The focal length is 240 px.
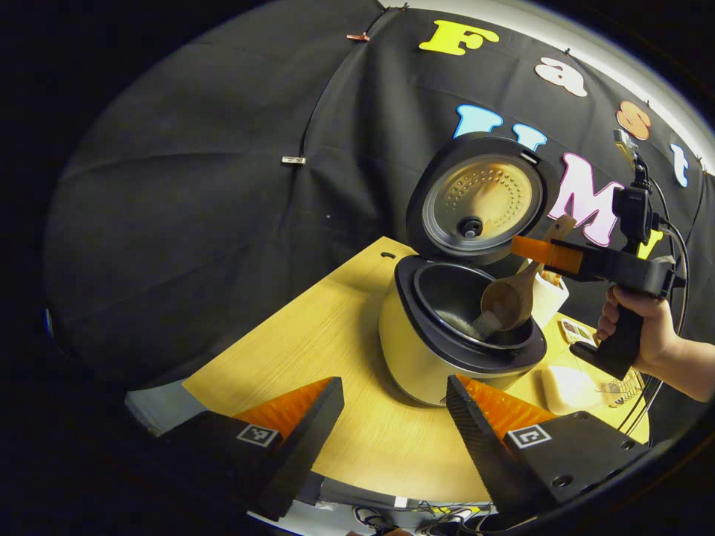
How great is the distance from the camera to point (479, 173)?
28.9cm

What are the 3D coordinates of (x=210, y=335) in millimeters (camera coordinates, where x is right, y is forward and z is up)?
(-595, 778, -291)

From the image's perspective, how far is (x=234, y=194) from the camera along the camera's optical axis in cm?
65.8

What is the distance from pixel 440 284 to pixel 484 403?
0.327m

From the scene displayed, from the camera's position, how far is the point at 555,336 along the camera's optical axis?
50.7 centimetres

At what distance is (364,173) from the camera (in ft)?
2.703

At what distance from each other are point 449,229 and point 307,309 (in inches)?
12.30

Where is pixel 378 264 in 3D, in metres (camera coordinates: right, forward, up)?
(0.060, 0.680, 0.011)

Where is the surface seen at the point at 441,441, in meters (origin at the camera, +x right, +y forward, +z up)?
(0.106, 0.237, -0.282)

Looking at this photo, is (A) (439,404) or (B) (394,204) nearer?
(A) (439,404)

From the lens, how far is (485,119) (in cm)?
58.4

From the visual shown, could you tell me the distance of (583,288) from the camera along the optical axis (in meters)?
0.641

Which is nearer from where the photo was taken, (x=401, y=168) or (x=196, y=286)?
(x=196, y=286)

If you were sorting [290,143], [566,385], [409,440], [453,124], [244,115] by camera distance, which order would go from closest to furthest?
[409,440] → [566,385] → [244,115] → [453,124] → [290,143]

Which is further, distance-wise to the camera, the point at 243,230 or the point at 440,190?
the point at 243,230

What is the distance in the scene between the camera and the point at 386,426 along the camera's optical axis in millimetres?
258

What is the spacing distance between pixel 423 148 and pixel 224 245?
0.775 meters

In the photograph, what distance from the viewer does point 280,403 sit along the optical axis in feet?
0.343

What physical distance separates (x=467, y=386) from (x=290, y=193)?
938 millimetres

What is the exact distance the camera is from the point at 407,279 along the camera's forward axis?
0.335 metres

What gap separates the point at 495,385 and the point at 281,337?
334 millimetres

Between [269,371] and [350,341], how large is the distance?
15.7cm

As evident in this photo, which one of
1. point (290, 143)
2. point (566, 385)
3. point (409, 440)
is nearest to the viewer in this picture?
point (409, 440)
